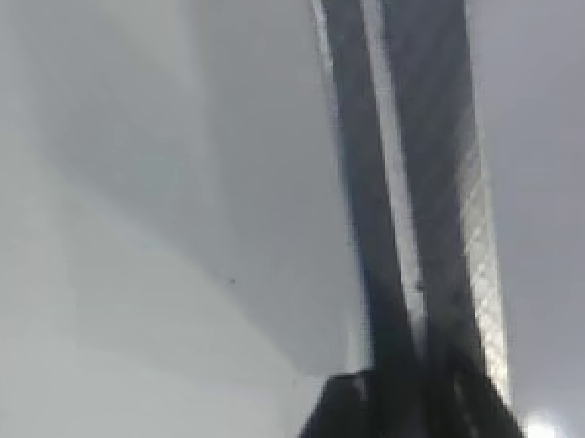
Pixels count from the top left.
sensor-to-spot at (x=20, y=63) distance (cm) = 11.7
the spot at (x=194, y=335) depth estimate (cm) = 13.0
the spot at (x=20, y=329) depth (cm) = 13.1
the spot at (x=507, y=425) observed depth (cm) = 10.0
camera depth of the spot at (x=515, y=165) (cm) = 11.9
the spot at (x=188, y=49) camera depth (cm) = 11.6
